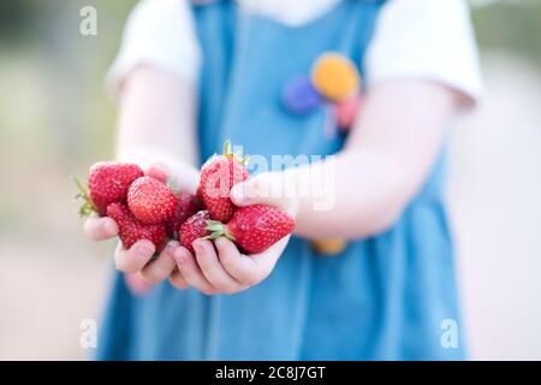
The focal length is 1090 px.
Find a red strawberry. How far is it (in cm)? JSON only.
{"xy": [254, 227], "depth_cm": 51.1}
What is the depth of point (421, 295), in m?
0.66
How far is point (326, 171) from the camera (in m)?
0.59
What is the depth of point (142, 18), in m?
0.71
